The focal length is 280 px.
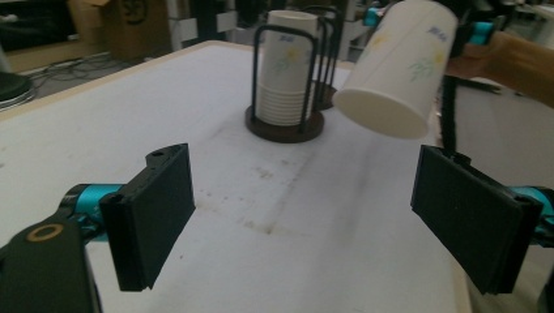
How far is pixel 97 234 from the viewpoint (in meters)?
0.069

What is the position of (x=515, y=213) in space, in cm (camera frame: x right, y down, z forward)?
(5.1, 1.2, 6.0)

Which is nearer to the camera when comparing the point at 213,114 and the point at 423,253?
the point at 423,253

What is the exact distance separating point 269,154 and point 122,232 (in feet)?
0.869

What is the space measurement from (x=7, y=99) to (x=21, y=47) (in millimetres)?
1390

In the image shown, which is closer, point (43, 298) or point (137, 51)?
point (43, 298)

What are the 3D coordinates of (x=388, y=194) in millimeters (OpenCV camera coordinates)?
(111, 38, 282)

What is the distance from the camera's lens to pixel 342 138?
366 millimetres

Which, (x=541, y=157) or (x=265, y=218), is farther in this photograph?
(x=541, y=157)

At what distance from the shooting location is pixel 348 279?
0.202 m

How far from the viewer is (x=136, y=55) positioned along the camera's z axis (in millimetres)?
2149

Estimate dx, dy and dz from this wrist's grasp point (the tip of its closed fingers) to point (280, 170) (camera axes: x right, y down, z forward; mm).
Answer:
(-6, 7, 189)

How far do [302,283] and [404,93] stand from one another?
0.467ft

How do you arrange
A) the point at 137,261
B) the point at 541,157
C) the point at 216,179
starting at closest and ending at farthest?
the point at 137,261
the point at 216,179
the point at 541,157

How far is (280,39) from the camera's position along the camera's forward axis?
30.7cm

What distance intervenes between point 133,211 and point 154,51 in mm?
2552

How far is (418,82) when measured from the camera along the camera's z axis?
0.570 feet

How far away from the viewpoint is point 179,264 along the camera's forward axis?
0.666 feet

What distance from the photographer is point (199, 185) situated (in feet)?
0.896

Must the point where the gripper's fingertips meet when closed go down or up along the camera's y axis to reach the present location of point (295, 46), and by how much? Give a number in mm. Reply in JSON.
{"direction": "up", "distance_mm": 127}

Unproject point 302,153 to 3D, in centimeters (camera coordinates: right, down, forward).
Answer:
(3.0, -0.4, 33.2)

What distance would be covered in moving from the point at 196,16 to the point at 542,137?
6.925 feet

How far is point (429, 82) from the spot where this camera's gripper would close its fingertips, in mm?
120

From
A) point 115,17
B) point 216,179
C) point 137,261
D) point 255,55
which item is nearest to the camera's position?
point 137,261

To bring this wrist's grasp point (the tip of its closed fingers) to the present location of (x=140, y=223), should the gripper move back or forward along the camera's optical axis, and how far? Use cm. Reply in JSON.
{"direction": "back", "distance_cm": 4.8}

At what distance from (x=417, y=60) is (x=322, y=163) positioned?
16.0cm

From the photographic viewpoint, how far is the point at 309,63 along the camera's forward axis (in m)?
0.321
